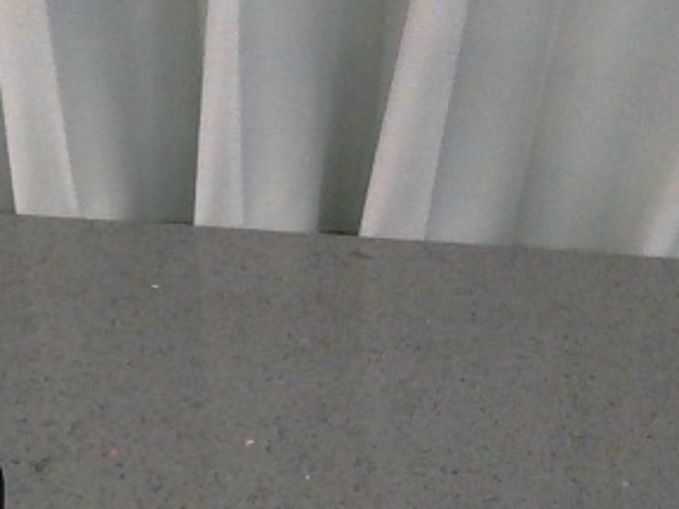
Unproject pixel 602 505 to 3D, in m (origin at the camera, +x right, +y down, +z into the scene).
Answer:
(0.129, 0.124, 0.466)

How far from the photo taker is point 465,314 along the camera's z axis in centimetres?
60.7

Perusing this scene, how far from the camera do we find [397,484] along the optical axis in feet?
1.541

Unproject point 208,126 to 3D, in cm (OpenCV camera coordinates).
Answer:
(-8.7, -8.5, 62.2)

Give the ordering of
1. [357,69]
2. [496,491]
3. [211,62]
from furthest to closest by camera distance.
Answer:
[357,69], [211,62], [496,491]

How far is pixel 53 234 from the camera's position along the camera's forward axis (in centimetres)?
67.2

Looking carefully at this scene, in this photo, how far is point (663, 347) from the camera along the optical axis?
1.924 ft

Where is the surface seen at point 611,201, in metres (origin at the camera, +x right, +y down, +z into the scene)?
(0.192, -0.037, 0.675)

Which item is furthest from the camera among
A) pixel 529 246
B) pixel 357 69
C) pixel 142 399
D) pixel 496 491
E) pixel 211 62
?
pixel 529 246

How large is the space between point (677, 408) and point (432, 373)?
0.138 metres

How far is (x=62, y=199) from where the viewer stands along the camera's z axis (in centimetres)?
66.0

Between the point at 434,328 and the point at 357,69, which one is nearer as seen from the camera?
the point at 434,328

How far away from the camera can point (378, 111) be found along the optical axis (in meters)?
0.647

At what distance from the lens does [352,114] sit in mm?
648

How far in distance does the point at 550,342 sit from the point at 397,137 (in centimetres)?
16.7

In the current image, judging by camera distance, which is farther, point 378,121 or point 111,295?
point 378,121

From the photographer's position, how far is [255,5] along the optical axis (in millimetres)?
569

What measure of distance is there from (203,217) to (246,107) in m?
0.103

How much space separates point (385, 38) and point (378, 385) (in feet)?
0.755

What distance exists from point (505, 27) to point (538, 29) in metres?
0.022

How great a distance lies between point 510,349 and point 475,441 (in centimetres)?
9.2

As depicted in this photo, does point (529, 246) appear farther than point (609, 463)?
Yes

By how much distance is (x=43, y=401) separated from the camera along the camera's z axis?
50.8 cm
